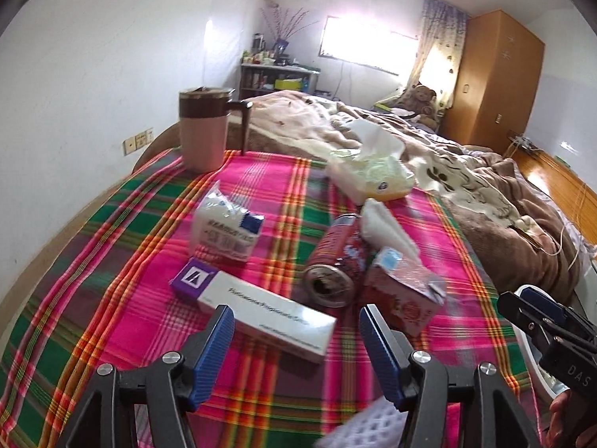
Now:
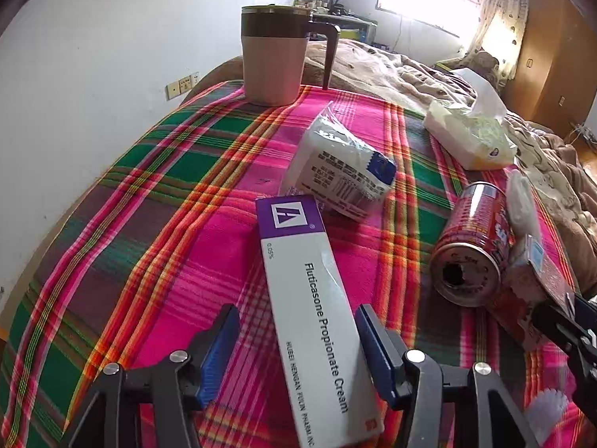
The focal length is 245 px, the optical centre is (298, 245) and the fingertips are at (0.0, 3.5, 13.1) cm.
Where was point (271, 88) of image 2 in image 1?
[202, 158]
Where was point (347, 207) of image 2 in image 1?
[231, 253]
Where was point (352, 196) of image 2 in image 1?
[233, 246]
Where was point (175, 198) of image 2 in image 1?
[132, 244]
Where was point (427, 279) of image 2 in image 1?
[300, 290]
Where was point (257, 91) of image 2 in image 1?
[192, 161]
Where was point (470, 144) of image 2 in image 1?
[358, 184]
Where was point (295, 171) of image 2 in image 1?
[196, 234]
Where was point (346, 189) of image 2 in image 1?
[228, 242]
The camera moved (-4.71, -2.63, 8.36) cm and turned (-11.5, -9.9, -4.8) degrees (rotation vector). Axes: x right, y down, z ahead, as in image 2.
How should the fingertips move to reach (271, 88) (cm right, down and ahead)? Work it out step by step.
Match in image 1: (202, 158)
Lens distortion: too large to triangulate
Estimated depth ≈ 25.1 cm
Right of the camera ≈ -3.3 cm
Down from the camera ≈ -19.1 cm
Offset = (right, down, depth) − fingertips = (-3.3, -19.1, 25.1) − (0.0, 3.5, 13.1) = (-3.3, -22.6, 12.0) cm
Would closing now pinch that exact spot? no
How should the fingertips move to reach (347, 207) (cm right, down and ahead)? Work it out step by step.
Match in image 1: (231, 253)
Lens distortion: small
With the camera's turn undone = (231, 253) rotated by (11.5, 9.9, 4.8) degrees = (276, 200)
Parallax in x = 276 − 347 = -71 px
Pixels from centre = 276 − 298 = -22 px
Depth = (focal length × move right − pixels from centre × move ahead) / parallax = (245 × (-4.71) − (-22) × 8.36) / (-71) = (-1153.95 − (-183.92)) / (-71) = -970.03 / (-71) = 13.7 cm
Right of the camera = (x − centre x) × depth / focal length = (347 − 298) × 13.7 / 245 = 2.7 cm
Down from the camera = (y − centre y) × depth / focal length = (207 − 245) × 13.7 / 245 = -2.1 cm
Offset = (right, down, depth) − fingertips = (2.7, -2.1, 13.7) − (0.0, 3.5, 13.1) = (2.7, -5.6, 0.6) cm
Would closing now pinch that exact spot? no
